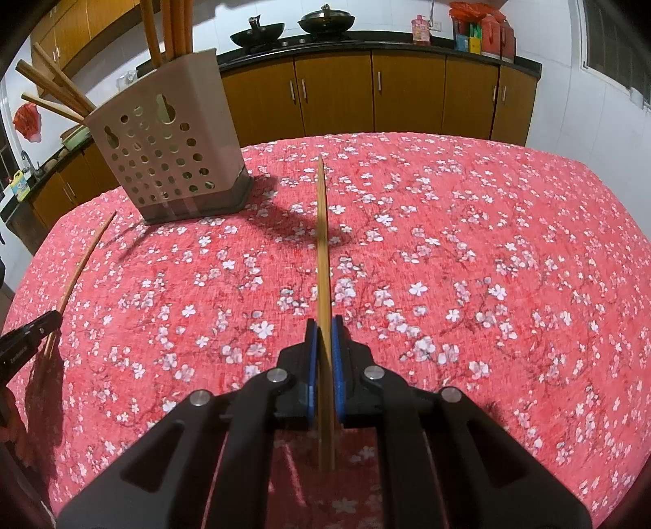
<question>What depth would a depth sensor at the camera report for the spot at pixel (330, 388)? Reply in plain English.</question>
<answer>From the look of it, the spot at pixel (330, 388) is 10.5 cm from the camera.</answer>
<question>Estimate the distance from the camera to the spot at pixel (505, 112). Reply in plain English.</question>
<answer>From the lens, the spot at pixel (505, 112) is about 104.9 cm away.</answer>
<question>Check whether the distance from the camera to the spot at pixel (388, 131) is below 250 cm.</question>
<answer>yep</answer>
<question>is the spot at pixel (355, 84) nearer to camera compared to the spot at pixel (147, 366)</question>
<answer>nope</answer>
